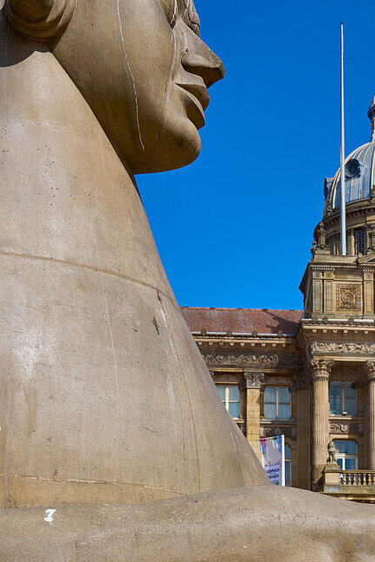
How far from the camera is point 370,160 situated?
60867 mm

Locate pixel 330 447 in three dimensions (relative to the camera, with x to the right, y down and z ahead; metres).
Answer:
(5.02, 5.86, 37.47)

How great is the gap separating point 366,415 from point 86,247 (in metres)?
38.6

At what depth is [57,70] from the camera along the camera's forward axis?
12.7 ft

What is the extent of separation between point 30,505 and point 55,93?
1522 mm

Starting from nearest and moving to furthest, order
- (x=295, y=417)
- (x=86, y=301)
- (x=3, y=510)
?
(x=3, y=510)
(x=86, y=301)
(x=295, y=417)

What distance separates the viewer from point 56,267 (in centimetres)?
352

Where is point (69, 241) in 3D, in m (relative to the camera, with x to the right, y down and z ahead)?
(-0.40, -0.13, 3.62)

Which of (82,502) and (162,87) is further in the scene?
(162,87)

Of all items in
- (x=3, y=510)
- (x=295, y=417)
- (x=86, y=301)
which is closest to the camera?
(x=3, y=510)

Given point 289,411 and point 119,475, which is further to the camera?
point 289,411

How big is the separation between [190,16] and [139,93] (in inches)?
20.9

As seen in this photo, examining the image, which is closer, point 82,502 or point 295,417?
point 82,502

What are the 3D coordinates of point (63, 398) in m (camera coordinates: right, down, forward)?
(-0.37, 0.35, 3.24)

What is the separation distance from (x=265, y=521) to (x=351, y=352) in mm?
38595

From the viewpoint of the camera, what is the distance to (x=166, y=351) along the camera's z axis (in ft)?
12.0

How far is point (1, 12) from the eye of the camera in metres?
3.90

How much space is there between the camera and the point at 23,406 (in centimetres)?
317

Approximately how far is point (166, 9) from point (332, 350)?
37637 mm

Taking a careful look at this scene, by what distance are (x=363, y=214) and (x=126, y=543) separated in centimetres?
5537

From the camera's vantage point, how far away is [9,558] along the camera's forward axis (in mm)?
2836

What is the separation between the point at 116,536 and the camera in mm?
2940

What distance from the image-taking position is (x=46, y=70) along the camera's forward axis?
386cm
